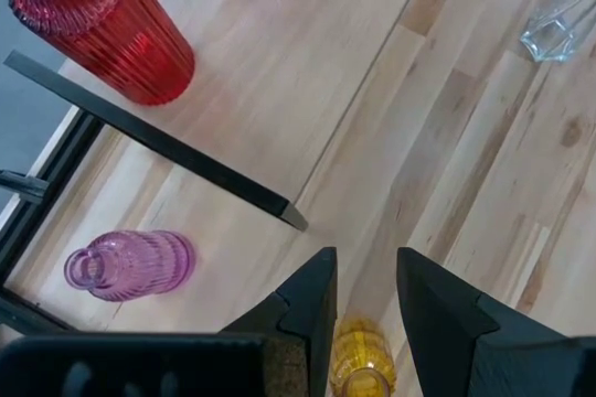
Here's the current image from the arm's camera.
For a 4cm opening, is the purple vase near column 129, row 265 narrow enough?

No.

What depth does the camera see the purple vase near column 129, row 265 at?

28.7cm.

